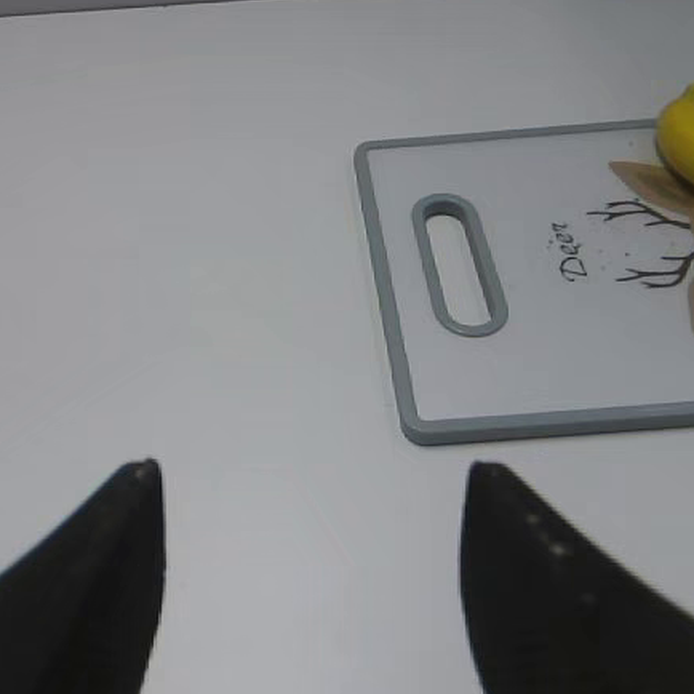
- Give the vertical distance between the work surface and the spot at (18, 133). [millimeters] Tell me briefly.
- It's 0 millimetres up.
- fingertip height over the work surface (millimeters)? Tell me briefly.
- The tips are 222 millimetres up.
